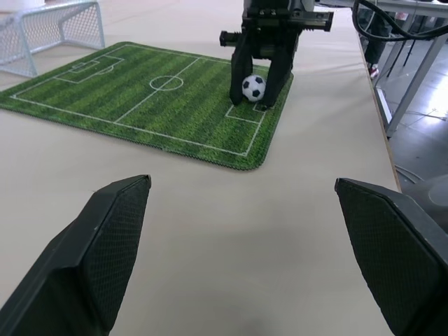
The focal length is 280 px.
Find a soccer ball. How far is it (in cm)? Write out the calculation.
Location: (254, 84)
Endpoints: (254, 75), (254, 101)
Apparent size = 101 - 75 = 26 px
Actual size ≈ 2.1 cm
Depth = focal length * actual size / apparent size = 280 * 2.1 / 26 = 22.6 cm
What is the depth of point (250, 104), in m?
0.243
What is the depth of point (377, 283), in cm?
7.6
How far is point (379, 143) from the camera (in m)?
0.206
